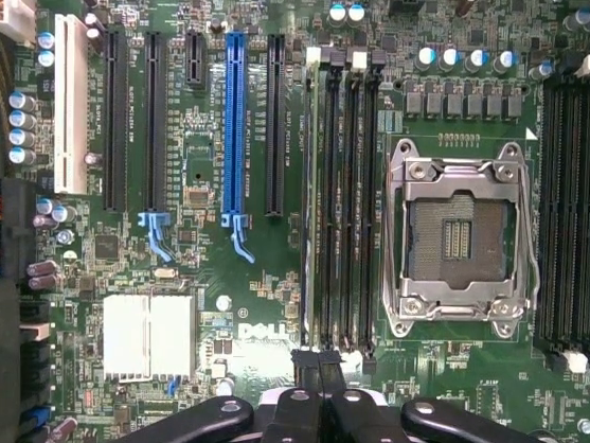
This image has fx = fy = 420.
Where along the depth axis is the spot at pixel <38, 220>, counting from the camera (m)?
about 0.205 metres
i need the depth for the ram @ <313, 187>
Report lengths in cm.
about 21.6 centimetres
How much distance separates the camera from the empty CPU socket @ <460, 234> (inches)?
about 8.5 inches
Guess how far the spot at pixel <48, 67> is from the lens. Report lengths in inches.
about 8.4 inches
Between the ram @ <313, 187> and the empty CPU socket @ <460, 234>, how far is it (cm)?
about 8.0 centimetres
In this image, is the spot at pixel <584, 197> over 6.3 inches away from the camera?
yes
